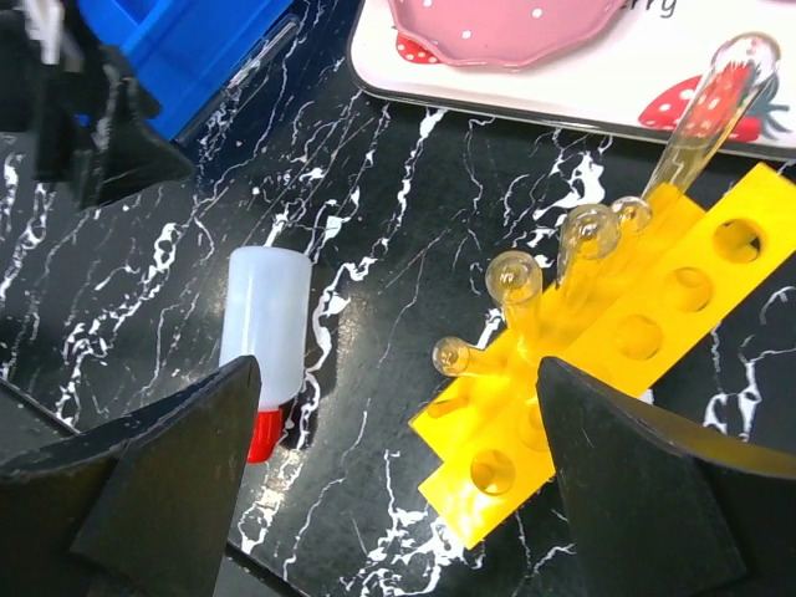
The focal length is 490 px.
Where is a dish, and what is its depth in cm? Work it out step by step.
Location: (513, 34)
Edge pixels: (401, 33), (598, 33)
Apparent size = 598 - 401 = 197 px
Physical size ≈ 13.9 cm
Depth = focal length * physical size / apparent size = 490 * 13.9 / 197 = 34.6 cm
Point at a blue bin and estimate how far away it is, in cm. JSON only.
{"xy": [183, 46], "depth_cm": 38.3}
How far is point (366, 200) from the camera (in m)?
0.379
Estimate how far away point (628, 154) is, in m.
0.330
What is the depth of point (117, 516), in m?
0.075
